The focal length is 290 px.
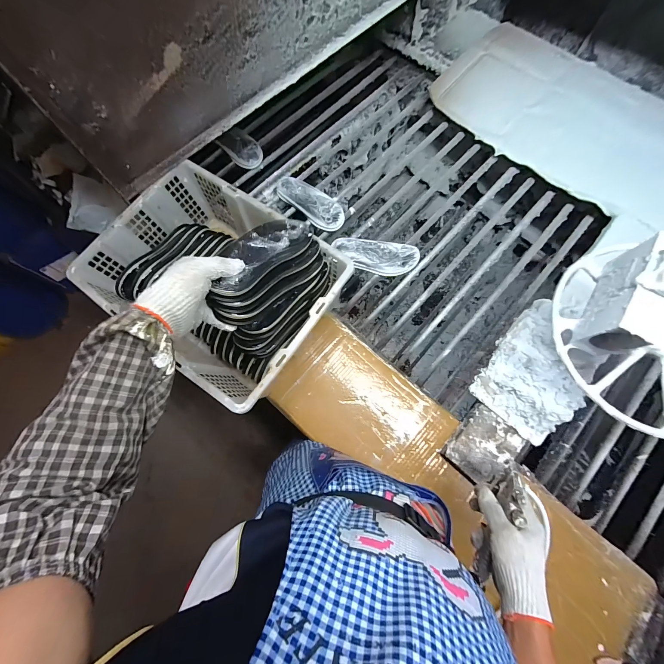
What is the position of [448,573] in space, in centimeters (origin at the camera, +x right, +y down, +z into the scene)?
(11.7, 24.2, 28.6)

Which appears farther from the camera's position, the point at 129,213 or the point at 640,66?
the point at 640,66

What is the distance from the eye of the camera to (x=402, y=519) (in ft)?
1.126

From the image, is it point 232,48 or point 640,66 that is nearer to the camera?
point 232,48

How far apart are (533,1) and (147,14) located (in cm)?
164.5

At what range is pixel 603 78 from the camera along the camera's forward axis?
0.866 m

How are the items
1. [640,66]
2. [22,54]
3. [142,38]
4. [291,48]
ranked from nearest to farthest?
[22,54], [142,38], [291,48], [640,66]

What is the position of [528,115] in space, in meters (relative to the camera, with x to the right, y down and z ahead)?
(0.593, -0.655, 0.862)

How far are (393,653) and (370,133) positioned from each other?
4.170ft

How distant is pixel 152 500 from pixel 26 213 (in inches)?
52.26

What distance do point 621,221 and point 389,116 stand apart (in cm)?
80.5

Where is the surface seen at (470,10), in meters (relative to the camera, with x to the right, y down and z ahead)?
(0.489, -1.135, 1.007)

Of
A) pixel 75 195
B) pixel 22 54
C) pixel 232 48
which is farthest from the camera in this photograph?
pixel 75 195

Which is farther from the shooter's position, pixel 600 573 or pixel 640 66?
pixel 640 66

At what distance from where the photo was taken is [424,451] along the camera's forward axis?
60.5 centimetres

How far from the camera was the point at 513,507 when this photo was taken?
40.1 centimetres

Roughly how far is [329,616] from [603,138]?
1.248 metres

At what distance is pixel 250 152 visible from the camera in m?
0.895

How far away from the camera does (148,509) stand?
1279mm

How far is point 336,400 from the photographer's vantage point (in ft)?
2.099

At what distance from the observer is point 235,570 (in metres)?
0.289

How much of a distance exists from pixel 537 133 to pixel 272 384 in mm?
1074

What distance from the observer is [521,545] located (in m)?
0.365
